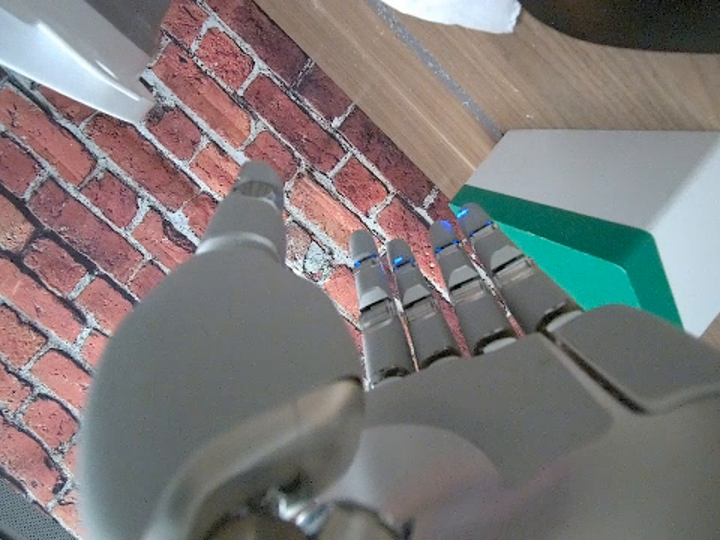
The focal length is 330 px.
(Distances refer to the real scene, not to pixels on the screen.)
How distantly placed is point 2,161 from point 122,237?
0.712 ft

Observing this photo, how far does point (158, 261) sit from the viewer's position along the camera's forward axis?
1.993ft

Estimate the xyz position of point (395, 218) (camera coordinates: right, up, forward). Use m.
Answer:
(0.066, 0.084, 0.594)

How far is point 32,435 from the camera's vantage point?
2.056ft

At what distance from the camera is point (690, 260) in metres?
0.169

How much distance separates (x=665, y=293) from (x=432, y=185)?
448 mm

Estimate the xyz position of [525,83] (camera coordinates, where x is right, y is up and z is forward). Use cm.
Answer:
(12.1, 12.4, 23.3)

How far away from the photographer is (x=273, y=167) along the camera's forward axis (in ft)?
1.953

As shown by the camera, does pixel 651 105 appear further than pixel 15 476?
No

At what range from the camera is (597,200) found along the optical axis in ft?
0.598

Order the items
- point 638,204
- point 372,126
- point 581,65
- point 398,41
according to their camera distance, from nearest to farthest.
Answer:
1. point 638,204
2. point 581,65
3. point 398,41
4. point 372,126

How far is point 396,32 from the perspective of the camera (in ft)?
1.036

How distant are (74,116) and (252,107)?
0.289 metres

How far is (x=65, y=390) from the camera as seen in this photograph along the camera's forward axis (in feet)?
2.044

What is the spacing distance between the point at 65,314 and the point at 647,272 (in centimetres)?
79.2

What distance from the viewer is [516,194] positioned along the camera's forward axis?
236 mm

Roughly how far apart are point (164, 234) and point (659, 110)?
2.161ft

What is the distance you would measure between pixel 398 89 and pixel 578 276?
30.7cm

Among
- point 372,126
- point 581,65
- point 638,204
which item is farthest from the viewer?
point 372,126

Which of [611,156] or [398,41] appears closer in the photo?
[611,156]

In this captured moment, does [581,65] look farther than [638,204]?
Yes

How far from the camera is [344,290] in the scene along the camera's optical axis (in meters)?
0.606

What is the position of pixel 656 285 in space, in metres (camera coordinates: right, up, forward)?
(0.161, -0.008, 0.164)
